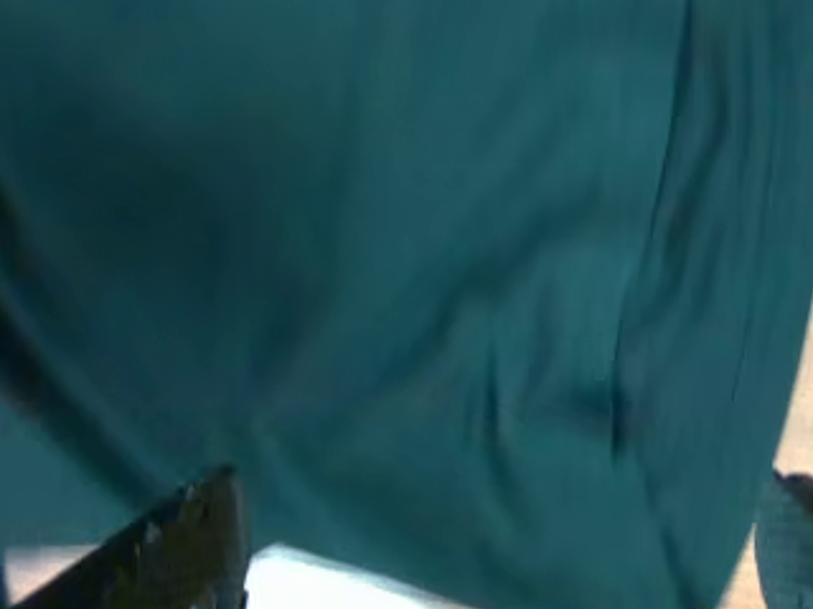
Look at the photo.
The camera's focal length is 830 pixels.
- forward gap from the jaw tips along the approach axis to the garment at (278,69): 8.3 inches.
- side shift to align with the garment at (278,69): Left by 3.4 inches.
